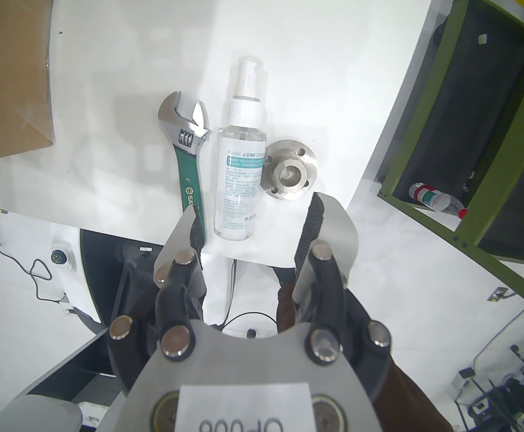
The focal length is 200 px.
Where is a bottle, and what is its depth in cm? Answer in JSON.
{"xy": [240, 141], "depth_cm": 14.2}
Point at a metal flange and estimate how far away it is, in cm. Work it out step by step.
Position in the image: (290, 162)
Opposite edges: (285, 199), (294, 140)
Size in pixels = √((294 - 285)² + (199 - 140)²) = 60 px
Physical size ≈ 5.4 cm
Distance from the camera = focal length × physical size / size in pixels = 200 × 5.4 / 60 = 18.0 cm
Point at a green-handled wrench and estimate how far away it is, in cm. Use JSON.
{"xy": [188, 134], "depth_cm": 16.9}
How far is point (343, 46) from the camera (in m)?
0.144
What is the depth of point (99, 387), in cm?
52.7
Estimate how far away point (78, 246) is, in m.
0.555
